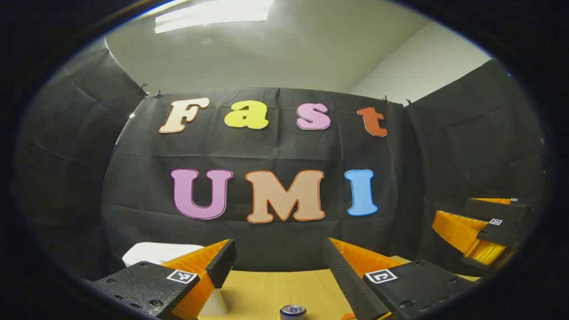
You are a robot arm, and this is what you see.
Estimate, in the real 3D scene, the distance from the spot at [304, 286] to the wooden desktop located at [271, 296]. [cm] Answer in JSON.
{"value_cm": 15.7}
What's the straight distance from the spot at [328, 142] over to the spot at [196, 277] in cm? Answer in JSON.
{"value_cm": 81.6}
Where along the depth axis is the wooden desktop located at [271, 296], counting from the camera in cm? Answer in JSON.
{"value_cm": 46.5}
Let me know the depth of the spot at [163, 76]. [cm] Answer in JSON.
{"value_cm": 183.8}
Looking at this photo, is the spot at [328, 142] or the spot at [161, 71] farther from where the picture was taken? Answer in JSON.
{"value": "spot at [161, 71]"}
I need the actual distance from the spot at [161, 71] to the spot at [201, 275], not the on-screen one. [cm] Answer in JSON.
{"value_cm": 281.7}
Can you tell if the spot at [304, 286] is more than 30cm away from the camera? Answer in JSON.
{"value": true}
